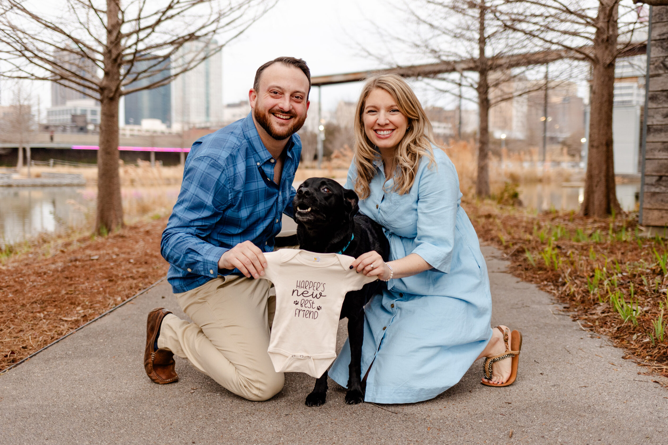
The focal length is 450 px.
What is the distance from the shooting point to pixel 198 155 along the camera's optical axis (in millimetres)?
2431

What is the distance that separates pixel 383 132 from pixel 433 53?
8.08m

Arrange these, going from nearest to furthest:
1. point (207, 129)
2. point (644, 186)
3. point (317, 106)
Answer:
point (644, 186)
point (207, 129)
point (317, 106)

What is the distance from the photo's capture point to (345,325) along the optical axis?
139 inches

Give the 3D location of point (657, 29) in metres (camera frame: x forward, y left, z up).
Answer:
(5.20, -3.74, 2.24)

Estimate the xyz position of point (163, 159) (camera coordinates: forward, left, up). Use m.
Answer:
(52.28, 19.75, 7.34)

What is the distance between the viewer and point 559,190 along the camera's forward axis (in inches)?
575

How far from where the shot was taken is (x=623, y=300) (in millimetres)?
3193

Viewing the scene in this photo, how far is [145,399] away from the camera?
7.51 feet

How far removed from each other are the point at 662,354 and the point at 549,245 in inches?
97.5

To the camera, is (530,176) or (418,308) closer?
(418,308)

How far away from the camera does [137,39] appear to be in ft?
19.0

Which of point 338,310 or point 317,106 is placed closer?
point 338,310

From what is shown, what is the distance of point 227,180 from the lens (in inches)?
95.8

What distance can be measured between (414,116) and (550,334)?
1847 millimetres

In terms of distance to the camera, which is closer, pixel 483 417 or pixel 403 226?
pixel 483 417

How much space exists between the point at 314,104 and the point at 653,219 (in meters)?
48.3

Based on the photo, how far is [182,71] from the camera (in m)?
6.91

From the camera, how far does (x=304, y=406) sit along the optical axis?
223 centimetres

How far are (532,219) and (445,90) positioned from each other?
4405 millimetres

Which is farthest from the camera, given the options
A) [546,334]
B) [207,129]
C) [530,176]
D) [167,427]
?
[207,129]

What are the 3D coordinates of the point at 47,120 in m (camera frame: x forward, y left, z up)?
(37.39, 23.80, 8.49)

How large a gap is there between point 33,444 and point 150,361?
67 cm
